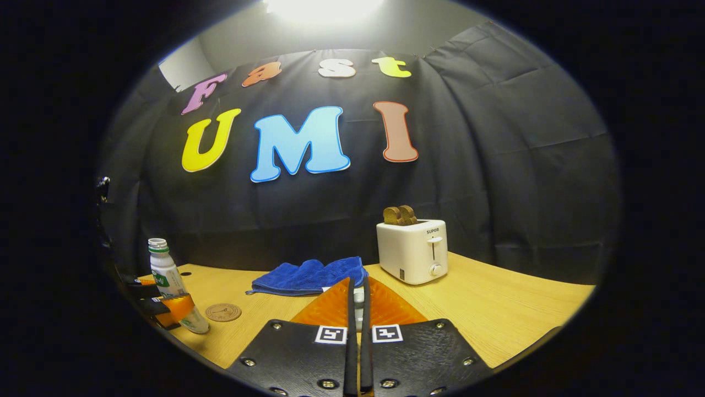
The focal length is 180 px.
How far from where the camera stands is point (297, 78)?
2.012 ft

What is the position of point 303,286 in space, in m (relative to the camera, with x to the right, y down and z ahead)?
(-0.117, 0.221, 0.354)

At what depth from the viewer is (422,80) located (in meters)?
0.727

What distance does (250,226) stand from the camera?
1.699ft

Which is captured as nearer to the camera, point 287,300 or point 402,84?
point 287,300

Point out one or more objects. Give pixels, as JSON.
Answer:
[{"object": "round brown coaster", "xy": [222, 312]}, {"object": "white teapot lid", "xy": [358, 298]}, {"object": "bottle", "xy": [164, 270]}]

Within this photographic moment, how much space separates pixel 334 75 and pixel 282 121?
0.427 metres

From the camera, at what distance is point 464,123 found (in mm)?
554

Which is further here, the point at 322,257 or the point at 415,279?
the point at 322,257

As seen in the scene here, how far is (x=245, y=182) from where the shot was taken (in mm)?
523

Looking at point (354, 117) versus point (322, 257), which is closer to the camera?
point (322, 257)

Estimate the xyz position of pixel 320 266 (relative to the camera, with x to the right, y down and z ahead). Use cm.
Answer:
(-10.0, 20.9, 47.9)

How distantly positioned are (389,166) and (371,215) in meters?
0.216

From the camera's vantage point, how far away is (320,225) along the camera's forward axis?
0.560 m

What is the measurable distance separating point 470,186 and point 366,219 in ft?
1.342

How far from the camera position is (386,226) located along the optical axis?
44.7 cm

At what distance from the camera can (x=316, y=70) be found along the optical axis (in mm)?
641

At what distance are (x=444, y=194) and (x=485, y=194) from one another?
0.178m
